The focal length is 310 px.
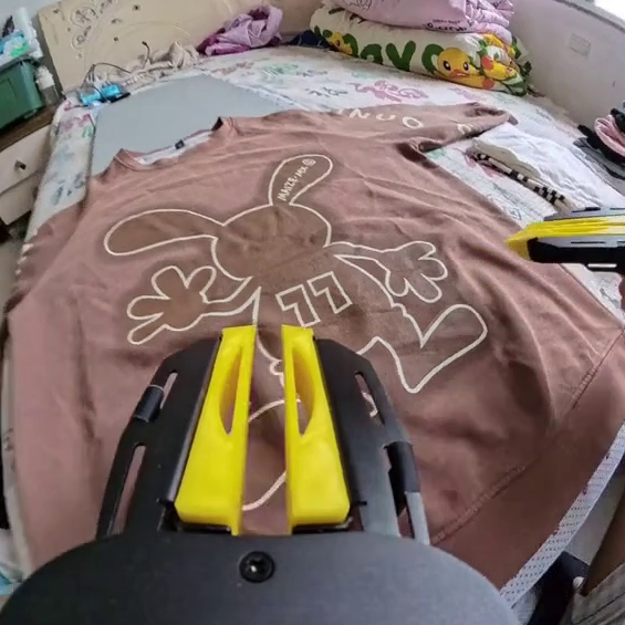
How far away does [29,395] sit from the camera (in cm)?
20.2

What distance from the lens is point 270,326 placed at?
0.820 feet

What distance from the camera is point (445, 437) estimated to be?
196mm

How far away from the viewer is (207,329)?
0.248m

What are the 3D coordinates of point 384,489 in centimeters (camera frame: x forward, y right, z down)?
(6.5, 1.8, 4.1)

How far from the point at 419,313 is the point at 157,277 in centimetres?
25.1

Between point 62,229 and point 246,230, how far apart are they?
319 millimetres

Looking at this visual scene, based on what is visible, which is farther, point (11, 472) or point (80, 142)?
point (80, 142)

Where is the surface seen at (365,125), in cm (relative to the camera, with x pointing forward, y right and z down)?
(50.3, 10.5, -33.4)

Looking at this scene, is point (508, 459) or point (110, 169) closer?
point (508, 459)

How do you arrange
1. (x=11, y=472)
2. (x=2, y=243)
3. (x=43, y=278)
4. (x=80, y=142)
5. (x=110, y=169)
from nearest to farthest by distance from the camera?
(x=11, y=472), (x=43, y=278), (x=110, y=169), (x=80, y=142), (x=2, y=243)

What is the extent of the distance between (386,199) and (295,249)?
0.460ft

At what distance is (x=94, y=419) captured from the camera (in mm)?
197

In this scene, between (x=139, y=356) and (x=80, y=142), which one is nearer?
(x=139, y=356)

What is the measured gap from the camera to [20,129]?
80.2cm

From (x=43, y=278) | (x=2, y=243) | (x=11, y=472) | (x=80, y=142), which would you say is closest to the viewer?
(x=11, y=472)

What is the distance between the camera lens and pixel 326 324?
0.252 metres

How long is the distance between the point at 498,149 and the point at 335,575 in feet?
1.987

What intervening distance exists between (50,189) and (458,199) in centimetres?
77.8

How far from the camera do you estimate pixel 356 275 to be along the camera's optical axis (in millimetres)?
284

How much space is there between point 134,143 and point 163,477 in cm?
69.1

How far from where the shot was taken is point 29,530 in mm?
137

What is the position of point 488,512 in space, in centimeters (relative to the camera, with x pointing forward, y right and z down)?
(16.4, 12.1, 12.8)
